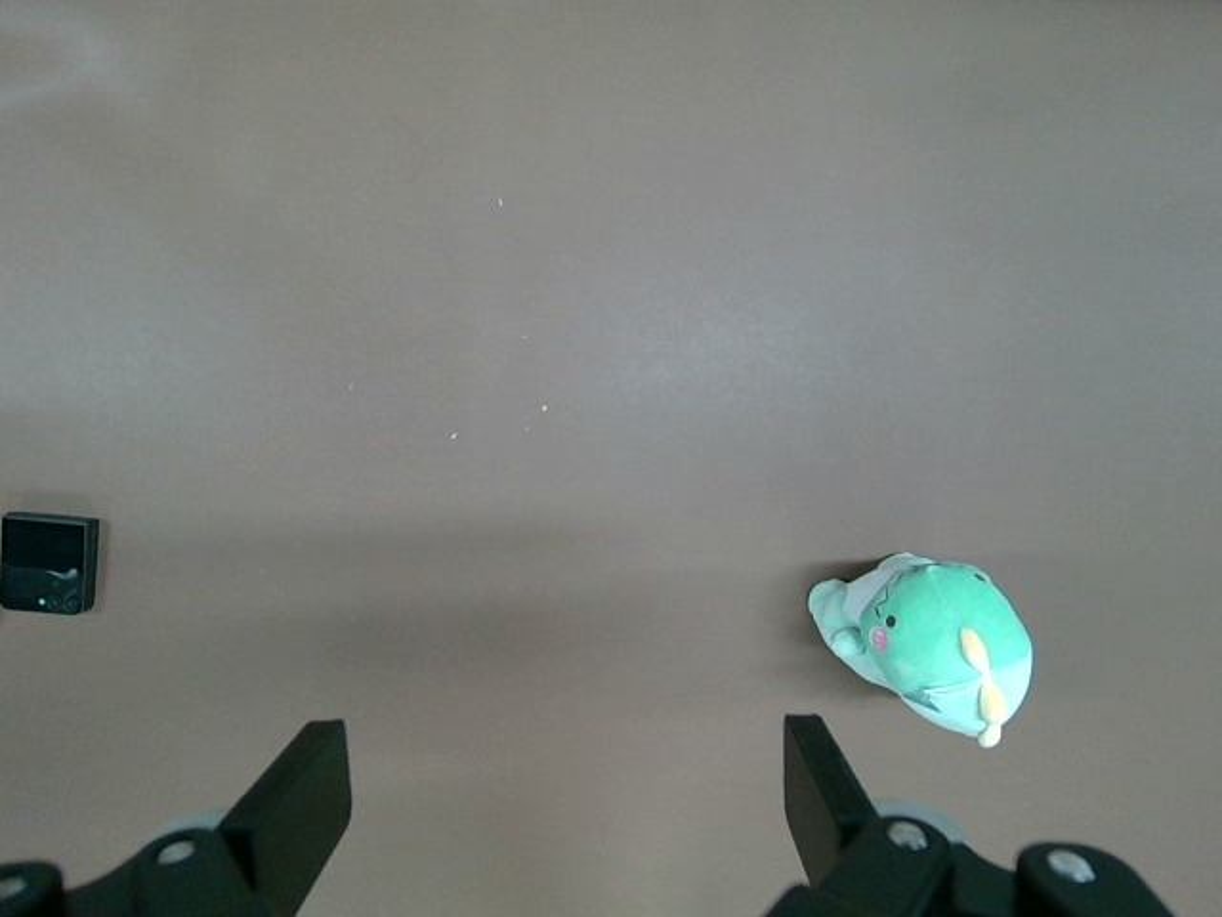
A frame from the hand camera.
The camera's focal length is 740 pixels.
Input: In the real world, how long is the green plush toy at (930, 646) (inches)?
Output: About 5.8 inches.
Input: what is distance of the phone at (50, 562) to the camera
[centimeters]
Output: About 63.0 centimeters.
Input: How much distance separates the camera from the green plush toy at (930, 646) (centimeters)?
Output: About 47.5 centimeters.
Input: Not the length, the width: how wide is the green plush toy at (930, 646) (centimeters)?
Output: About 10.0 centimeters.
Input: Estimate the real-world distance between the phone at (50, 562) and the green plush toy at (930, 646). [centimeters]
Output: About 70.8 centimeters.
